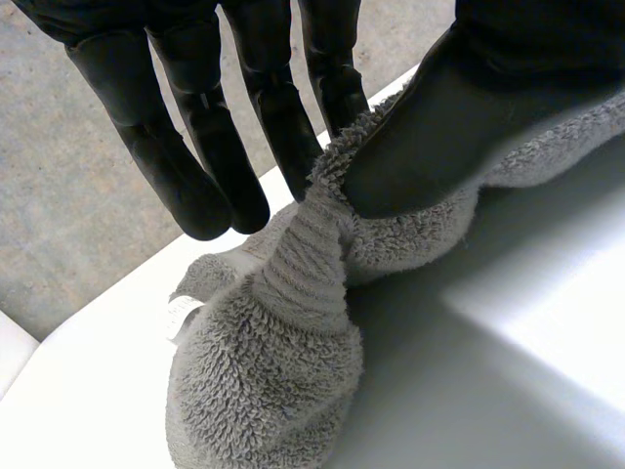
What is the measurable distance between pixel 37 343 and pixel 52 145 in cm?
32.8

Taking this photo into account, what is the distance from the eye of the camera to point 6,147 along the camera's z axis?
0.579 m

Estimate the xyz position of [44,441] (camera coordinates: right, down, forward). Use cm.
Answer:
(-22.7, 17.2, 32.0)

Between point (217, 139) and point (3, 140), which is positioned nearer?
point (217, 139)

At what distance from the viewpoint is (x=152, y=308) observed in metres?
0.441

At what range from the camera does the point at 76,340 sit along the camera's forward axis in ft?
1.706

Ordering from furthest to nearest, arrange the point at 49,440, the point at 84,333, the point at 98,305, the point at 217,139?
the point at 98,305
the point at 84,333
the point at 49,440
the point at 217,139

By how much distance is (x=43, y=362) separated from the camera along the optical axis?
52.3 centimetres

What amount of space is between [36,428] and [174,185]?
368 millimetres

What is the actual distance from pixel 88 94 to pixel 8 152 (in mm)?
149

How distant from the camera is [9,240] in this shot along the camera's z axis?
1.996ft

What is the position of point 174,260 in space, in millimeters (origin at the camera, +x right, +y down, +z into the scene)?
(-206, 34, 567)

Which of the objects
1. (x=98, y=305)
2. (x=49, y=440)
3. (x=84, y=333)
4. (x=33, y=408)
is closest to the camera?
(x=49, y=440)

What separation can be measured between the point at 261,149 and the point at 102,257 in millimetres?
337

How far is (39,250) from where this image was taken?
0.625m

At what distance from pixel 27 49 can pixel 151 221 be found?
0.305m

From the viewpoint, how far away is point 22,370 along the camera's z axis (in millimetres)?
554

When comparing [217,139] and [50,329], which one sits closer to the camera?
[217,139]

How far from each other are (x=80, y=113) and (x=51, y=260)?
0.808 feet

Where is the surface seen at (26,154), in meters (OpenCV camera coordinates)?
(-0.445, -0.129, 0.590)

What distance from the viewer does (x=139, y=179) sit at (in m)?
0.650

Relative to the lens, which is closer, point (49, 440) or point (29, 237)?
point (49, 440)

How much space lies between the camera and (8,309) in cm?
62.7
